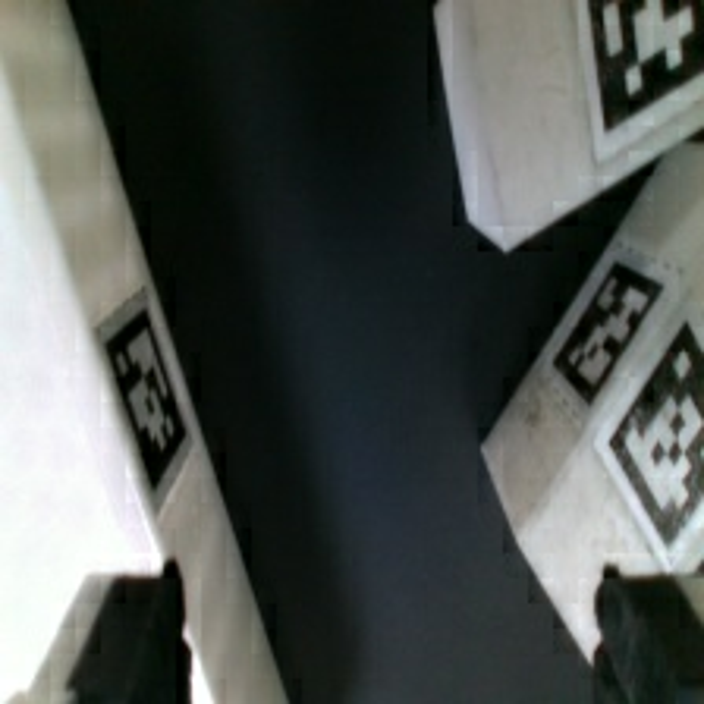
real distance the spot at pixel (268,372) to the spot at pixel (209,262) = 2 cm
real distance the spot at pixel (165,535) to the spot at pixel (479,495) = 8 cm
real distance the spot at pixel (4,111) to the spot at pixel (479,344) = 11 cm
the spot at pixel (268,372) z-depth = 13 cm
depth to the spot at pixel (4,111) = 9 cm
